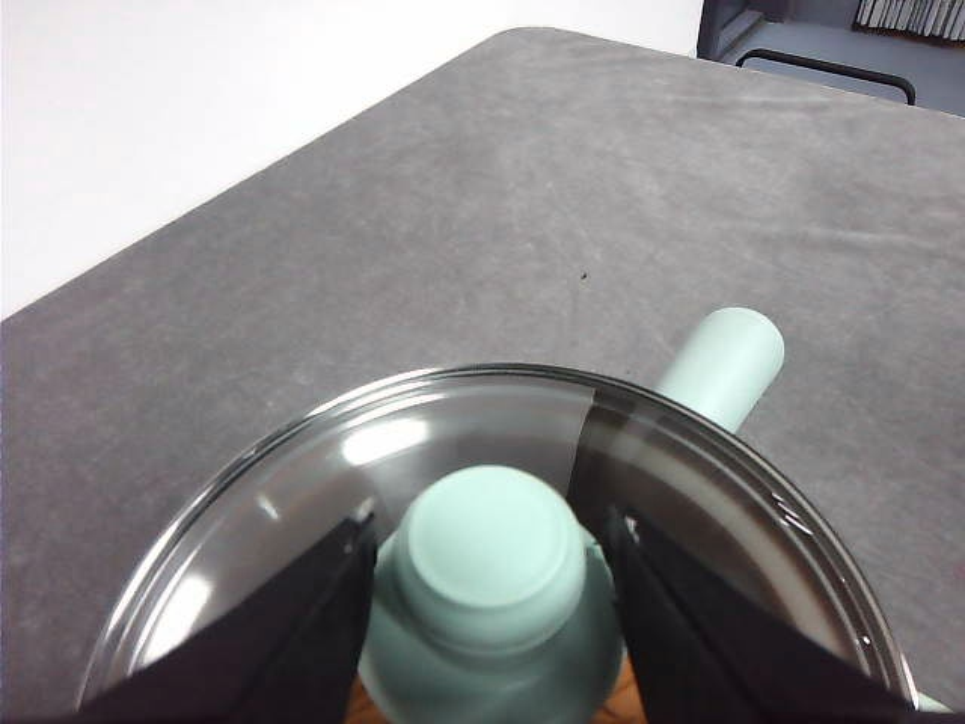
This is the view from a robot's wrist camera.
**If we only count the gripper's forward direction, how far is the lid near (498, 454) from the fingertips, in centimeters?**
6.8cm

**my fingertips and the mint-green knob near (490, 579): how far apart, in centimeters?**
2.0cm

